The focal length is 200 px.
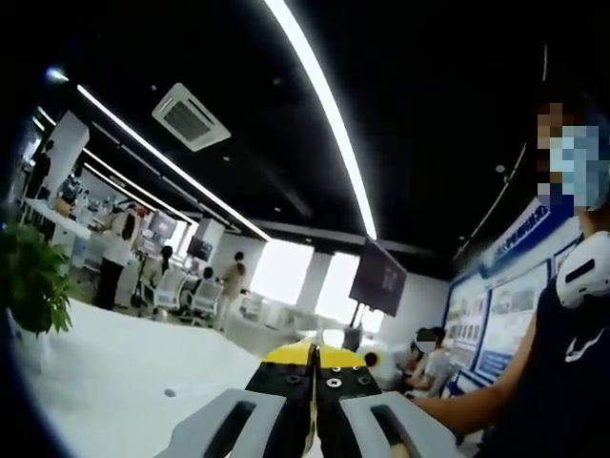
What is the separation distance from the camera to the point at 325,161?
7.856ft

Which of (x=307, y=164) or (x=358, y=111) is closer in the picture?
(x=358, y=111)

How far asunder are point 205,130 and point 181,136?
1.667 feet

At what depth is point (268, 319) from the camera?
447.2 centimetres

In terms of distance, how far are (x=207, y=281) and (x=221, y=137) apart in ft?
7.126

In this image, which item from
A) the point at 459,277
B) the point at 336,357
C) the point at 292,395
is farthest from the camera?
the point at 459,277

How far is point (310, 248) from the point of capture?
5.510 m

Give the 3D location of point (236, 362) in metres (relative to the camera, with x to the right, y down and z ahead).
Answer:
(-0.397, 0.572, 0.855)

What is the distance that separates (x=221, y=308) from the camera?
3.237m

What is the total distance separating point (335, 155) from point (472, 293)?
2896 mm

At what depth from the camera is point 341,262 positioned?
16.724 feet

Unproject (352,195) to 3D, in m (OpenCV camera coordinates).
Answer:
(0.561, -0.818, 2.958)

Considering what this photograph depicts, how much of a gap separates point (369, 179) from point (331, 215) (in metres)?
1.423

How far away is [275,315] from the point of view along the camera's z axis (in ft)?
14.816

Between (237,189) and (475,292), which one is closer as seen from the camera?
(475,292)

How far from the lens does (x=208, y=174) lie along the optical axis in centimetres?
328.7

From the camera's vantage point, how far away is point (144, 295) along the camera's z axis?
1.951 metres
